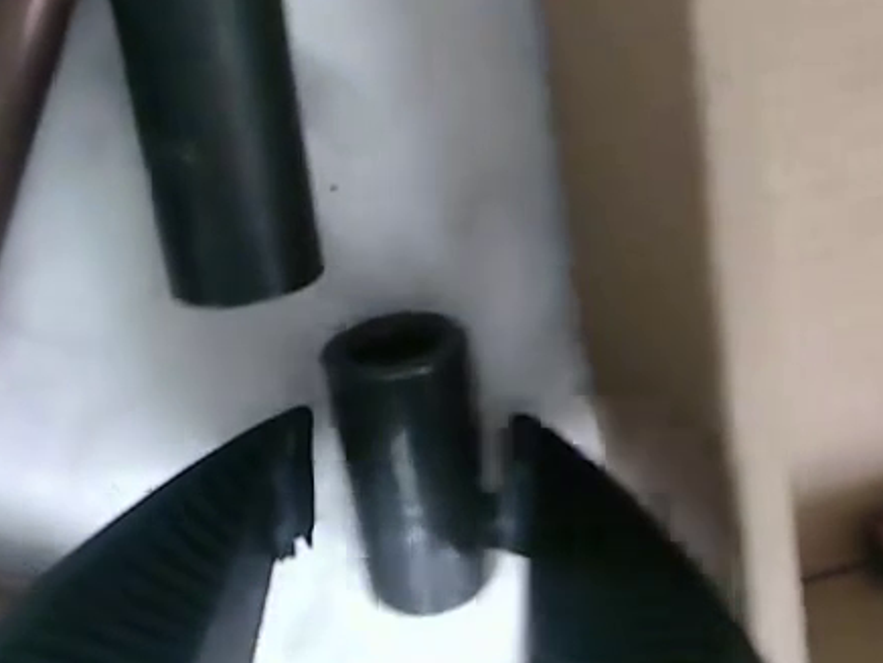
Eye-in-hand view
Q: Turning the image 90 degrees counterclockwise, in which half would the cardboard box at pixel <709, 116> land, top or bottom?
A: Top.
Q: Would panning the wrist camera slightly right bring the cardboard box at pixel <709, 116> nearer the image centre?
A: Yes.
